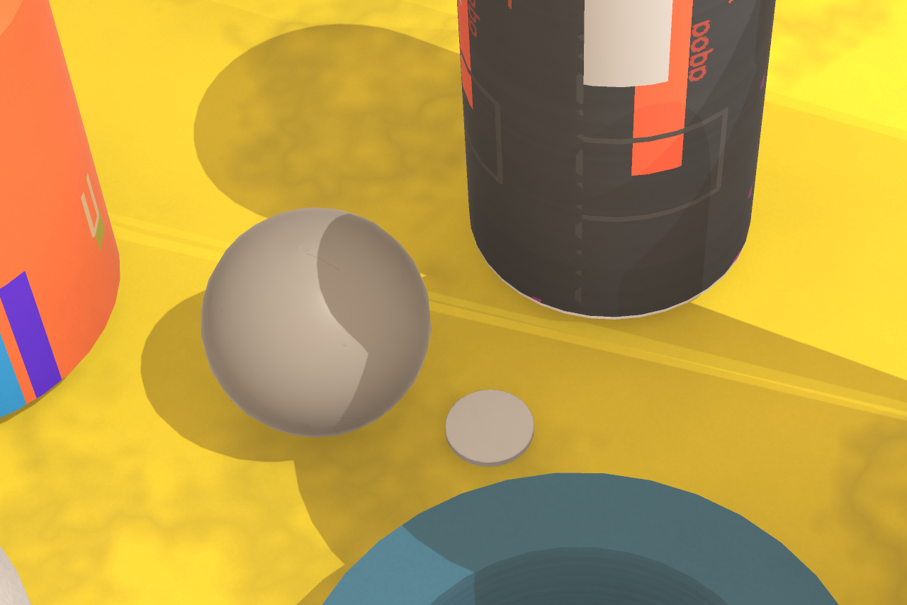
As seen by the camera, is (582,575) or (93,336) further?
(93,336)

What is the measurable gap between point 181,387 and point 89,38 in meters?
0.119

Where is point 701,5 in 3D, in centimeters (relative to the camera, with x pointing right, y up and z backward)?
(4.7, 5.6, -36.9)

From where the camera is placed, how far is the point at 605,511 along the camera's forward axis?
384mm

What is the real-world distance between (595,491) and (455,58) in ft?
0.502

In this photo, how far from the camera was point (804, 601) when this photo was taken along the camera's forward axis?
1.211 ft

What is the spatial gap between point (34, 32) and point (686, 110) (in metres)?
0.130

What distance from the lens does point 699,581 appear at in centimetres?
37.3

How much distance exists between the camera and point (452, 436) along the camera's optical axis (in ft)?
1.389

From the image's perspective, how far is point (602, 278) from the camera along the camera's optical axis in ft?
1.403

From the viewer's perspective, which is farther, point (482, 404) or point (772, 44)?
point (772, 44)

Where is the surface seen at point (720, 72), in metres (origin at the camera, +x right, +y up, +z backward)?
(0.053, 0.046, -0.387)

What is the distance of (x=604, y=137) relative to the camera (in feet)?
1.289

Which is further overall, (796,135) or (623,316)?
(796,135)

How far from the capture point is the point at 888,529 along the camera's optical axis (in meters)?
0.406

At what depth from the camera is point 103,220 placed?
43.4 cm

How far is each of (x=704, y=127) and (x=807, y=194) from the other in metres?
0.077
